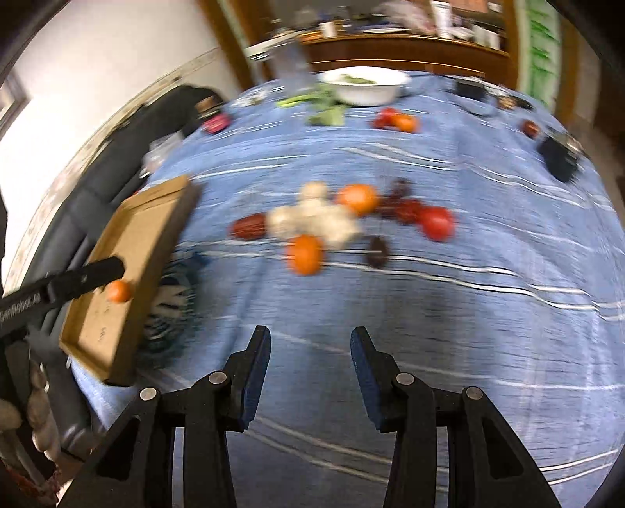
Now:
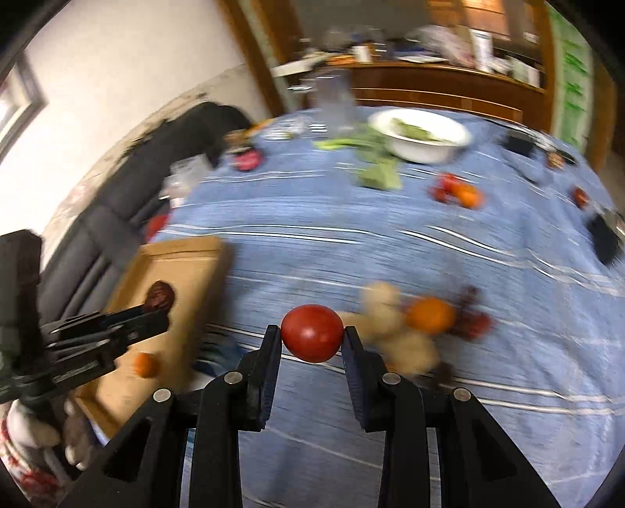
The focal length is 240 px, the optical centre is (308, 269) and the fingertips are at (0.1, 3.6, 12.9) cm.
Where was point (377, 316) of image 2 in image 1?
[308, 206]
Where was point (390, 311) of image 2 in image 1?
[321, 201]
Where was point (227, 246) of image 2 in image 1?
[195, 187]
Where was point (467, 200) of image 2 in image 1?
[405, 125]
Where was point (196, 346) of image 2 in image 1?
[163, 266]
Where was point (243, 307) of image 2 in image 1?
[203, 225]
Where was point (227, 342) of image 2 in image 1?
[189, 255]
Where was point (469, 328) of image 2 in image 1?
[402, 211]
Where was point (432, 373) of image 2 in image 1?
[365, 249]
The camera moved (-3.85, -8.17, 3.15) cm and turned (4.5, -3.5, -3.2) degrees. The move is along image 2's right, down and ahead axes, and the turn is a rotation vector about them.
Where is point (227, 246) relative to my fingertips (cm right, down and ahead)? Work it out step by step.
In image 1: (195, 187)
Lens distortion: too large to triangulate
Estimated depth ~ 29.9 cm
Right of the camera ~ -10.5 cm
Down from the camera ~ -2.9 cm
Offset = (right, down, depth) - fingertips = (-10.5, -2.9, 29.9) - (0.1, 3.6, 12.9) = (-10.6, -6.5, 17.0) cm
Would the fingertips close on that exact spot? no
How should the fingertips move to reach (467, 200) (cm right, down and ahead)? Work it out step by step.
In image 1: (405, 125)
Lens distortion: too large to triangulate
Estimated depth ~ 23.7 cm
Right of the camera ~ 19.4 cm
Down from the camera ~ -8.4 cm
Offset = (right, down, depth) - fingertips = (19.4, -8.4, 23.7) - (0.1, 3.6, 12.9) = (19.3, -12.0, 10.8) cm
Would the fingertips close on that exact spot? no
